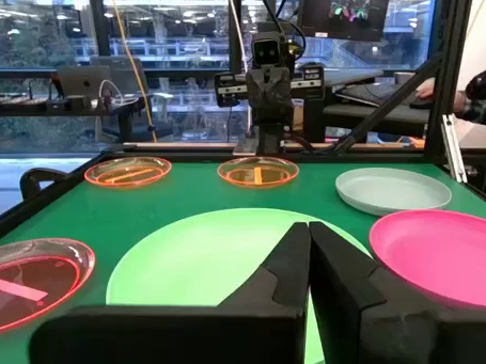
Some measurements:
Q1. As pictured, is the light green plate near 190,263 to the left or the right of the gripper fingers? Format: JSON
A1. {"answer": "left"}

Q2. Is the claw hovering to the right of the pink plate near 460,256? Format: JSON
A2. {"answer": false}

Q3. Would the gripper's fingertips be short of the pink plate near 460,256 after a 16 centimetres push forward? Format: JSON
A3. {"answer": true}

